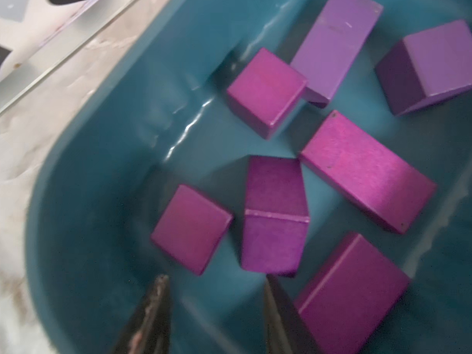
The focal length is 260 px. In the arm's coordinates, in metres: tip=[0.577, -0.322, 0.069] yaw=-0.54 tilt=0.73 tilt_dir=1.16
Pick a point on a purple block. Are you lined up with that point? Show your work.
Purple block: at (434, 66)
Going straight down, the gripper lands at: (229, 261)
Gap right in the picture ≈ 0.105 m
Gap up in the picture ≈ 0.090 m
Picture right, in the arm's axes = (cos(yaw), sin(yaw)) = (cos(-0.54), sin(-0.54)) = (0.858, -0.514)
Picture up, in the arm's axes = (-sin(yaw), cos(yaw)) = (0.514, 0.858)
Move = gap right · picture right + gap up · picture up = 0.105 · (0.858, -0.514) + 0.090 · (0.514, 0.858) = (0.136, 0.023) m
New position = tip + move = (0.577, -0.322) + (0.136, 0.023) = (0.713, -0.299) m
Distance to move = √(0.136² + 0.023²) = 0.138 m
Lined up (within 0.02 m)? 0.138 ≥ 0.02, so no
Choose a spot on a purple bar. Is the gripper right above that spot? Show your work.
Purple bar: at (357, 285)
Going straight down, the gripper lands at: (229, 261)
Gap right in the picture ≈ 0.063 m
Gap up in the picture ≈ -0.008 m
Picture right, in the arm's axes = (cos(yaw), sin(yaw)) = (cos(-0.54), sin(-0.54)) = (0.858, -0.514)
Picture up, in the arm's axes = (-sin(yaw), cos(yaw)) = (0.514, 0.858)
Move = gap right · picture right + gap up · picture up = 0.063 · (0.858, -0.514) + (-0.008) · (0.514, 0.858) = (0.050, -0.039) m
New position = tip + move = (0.577, -0.322) + (0.050, -0.039) = (0.627, -0.361) m
Distance to move = √(0.050² + (-0.039)²) = 0.063 m
Lined up (within 0.02 m)? 0.063 ≥ 0.02, so no
